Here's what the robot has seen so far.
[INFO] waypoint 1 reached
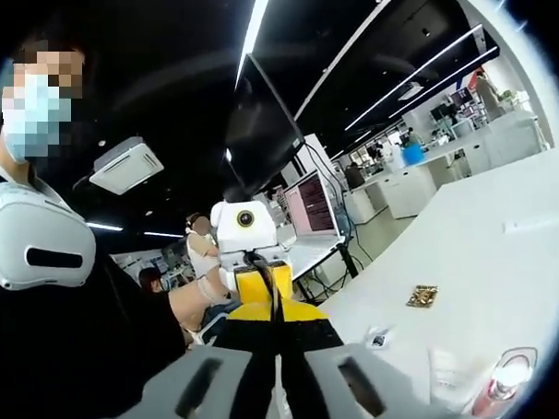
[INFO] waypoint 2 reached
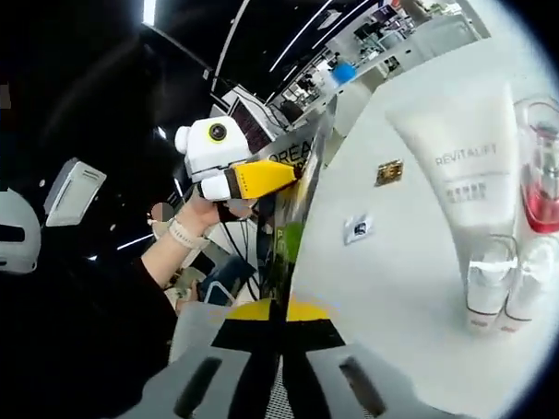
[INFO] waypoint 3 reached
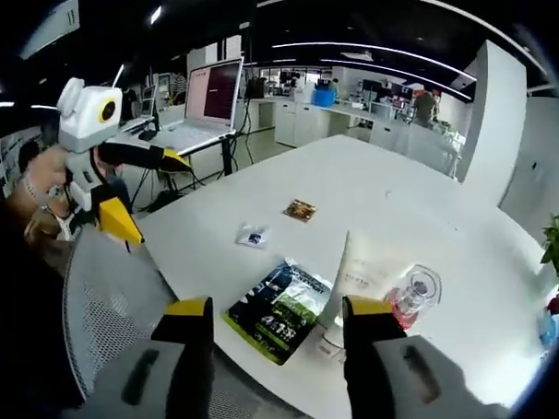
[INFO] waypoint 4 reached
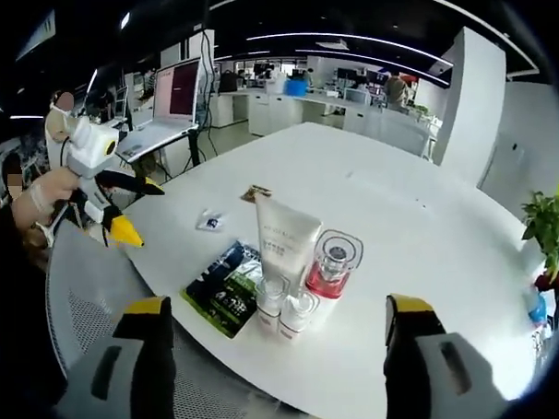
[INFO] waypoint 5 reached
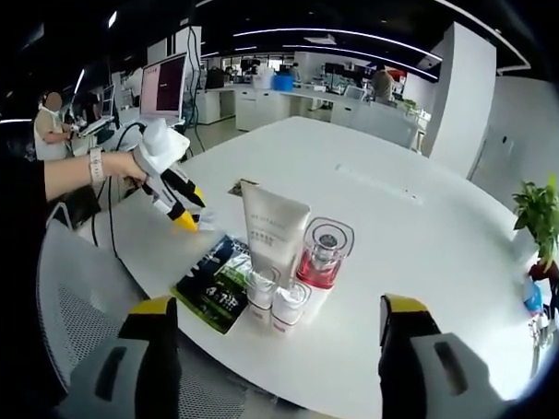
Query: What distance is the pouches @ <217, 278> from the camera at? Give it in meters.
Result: About 0.28 metres
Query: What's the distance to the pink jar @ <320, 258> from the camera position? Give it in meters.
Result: About 0.15 metres
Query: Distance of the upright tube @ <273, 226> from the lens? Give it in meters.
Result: About 0.16 metres
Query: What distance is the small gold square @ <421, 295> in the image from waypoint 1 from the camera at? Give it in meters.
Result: About 0.31 metres
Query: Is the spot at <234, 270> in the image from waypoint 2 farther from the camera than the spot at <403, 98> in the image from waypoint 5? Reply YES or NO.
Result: NO
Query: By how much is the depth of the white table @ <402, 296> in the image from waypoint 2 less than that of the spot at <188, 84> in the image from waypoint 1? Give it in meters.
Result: 1.46 metres
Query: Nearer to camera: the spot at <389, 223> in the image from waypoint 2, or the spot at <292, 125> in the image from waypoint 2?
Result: The spot at <389, 223> in the image from waypoint 2
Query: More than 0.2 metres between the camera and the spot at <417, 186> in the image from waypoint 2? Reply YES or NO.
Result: YES
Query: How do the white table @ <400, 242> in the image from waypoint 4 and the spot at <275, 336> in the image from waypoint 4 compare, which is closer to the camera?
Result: The spot at <275, 336> in the image from waypoint 4
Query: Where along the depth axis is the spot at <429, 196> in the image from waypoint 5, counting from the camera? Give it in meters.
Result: About 0.51 metres
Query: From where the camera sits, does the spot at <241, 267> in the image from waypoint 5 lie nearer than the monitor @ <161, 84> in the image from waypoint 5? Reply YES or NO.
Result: YES
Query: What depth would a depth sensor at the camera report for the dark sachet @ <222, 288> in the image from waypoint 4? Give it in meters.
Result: About 0.28 metres
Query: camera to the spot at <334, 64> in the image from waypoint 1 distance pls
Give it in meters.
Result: About 2.25 metres
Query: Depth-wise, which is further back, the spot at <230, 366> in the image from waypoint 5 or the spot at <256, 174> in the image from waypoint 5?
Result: The spot at <256, 174> in the image from waypoint 5
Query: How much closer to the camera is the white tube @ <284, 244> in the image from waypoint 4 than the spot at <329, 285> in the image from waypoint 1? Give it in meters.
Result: 1.84 metres
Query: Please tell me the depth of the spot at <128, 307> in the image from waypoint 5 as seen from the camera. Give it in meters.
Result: About 0.22 metres
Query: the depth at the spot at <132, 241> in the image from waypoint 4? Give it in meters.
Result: About 0.18 metres
